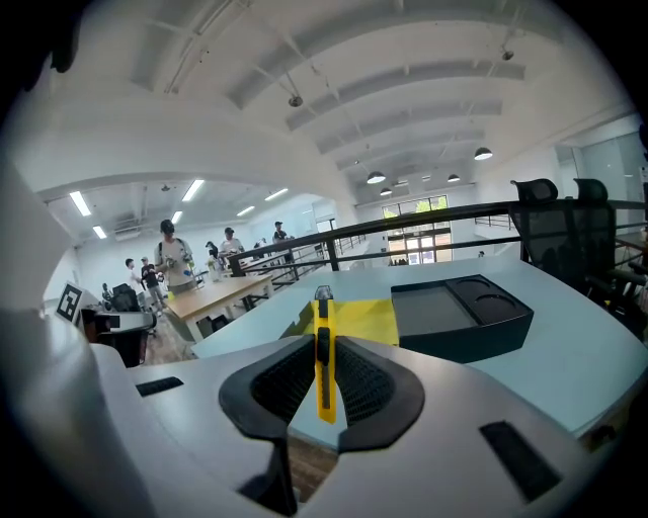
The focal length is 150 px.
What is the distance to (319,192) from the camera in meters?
4.305

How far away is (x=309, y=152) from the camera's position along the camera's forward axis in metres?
3.795

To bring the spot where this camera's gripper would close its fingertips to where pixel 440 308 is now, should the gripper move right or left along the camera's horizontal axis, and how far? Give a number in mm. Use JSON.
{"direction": "right", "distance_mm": 239}

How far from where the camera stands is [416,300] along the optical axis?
1.023 feet

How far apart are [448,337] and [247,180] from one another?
292.2cm

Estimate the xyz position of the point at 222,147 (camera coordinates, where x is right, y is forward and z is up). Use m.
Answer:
(-1.536, 1.703, 1.682)

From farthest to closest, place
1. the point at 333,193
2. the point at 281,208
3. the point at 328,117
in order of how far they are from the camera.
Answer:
the point at 281,208 → the point at 333,193 → the point at 328,117

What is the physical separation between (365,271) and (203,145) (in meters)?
2.568

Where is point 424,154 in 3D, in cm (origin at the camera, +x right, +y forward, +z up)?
(351.3, 418.5, 374.1)

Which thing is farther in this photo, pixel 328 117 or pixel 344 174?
pixel 344 174

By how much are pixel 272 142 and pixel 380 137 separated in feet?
10.065

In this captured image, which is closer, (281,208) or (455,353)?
(455,353)

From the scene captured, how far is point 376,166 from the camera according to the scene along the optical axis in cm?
517.3

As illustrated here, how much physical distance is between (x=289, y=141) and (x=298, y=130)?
49.4 centimetres

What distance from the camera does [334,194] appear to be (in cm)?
517.3

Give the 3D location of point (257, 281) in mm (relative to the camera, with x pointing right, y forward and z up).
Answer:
(-576, 1227, -187)

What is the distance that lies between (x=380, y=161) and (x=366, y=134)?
1.650 metres

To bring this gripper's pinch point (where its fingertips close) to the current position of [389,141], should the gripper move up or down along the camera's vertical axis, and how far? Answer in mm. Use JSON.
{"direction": "up", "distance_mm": 3656}

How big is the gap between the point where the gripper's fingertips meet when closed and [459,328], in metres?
0.232

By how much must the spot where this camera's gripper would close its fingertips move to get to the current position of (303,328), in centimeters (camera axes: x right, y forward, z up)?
(-5.3, 28.5, -13.3)

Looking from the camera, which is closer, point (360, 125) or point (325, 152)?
point (360, 125)

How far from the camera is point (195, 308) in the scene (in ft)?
2.602

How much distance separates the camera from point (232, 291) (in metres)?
1.037

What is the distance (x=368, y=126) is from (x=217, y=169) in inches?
151.23

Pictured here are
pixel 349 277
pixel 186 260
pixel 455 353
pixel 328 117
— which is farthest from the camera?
pixel 328 117

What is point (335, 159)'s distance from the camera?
15.603 feet

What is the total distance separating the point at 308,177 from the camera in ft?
12.402
